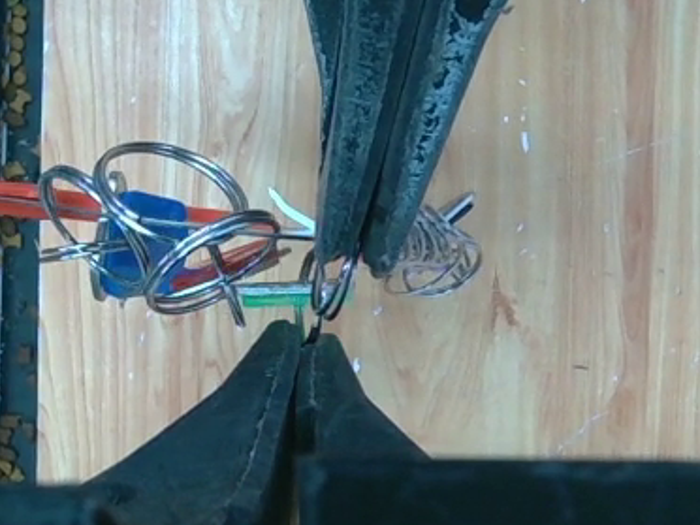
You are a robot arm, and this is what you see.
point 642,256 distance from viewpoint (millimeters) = 372
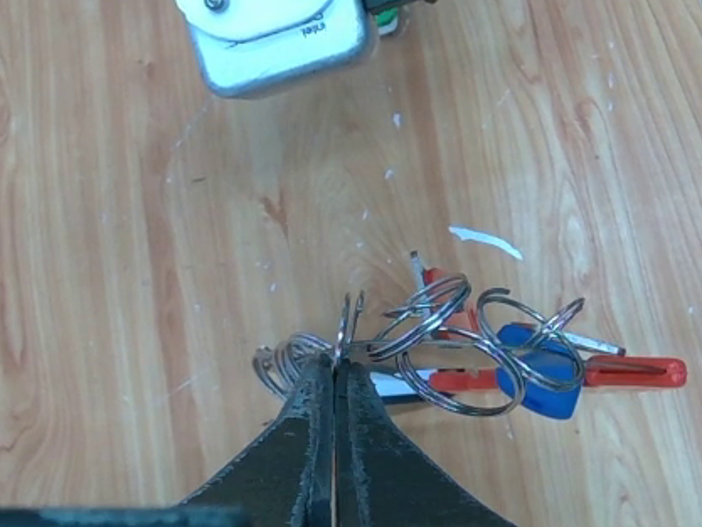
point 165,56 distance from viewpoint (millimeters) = 387
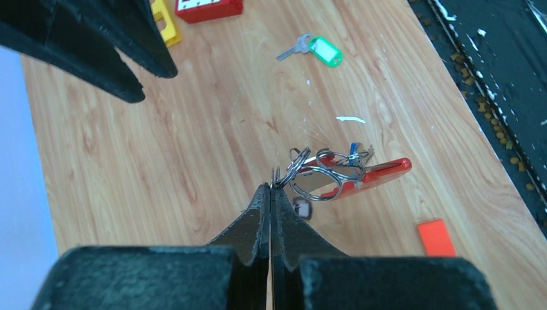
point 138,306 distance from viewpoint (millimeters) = 30
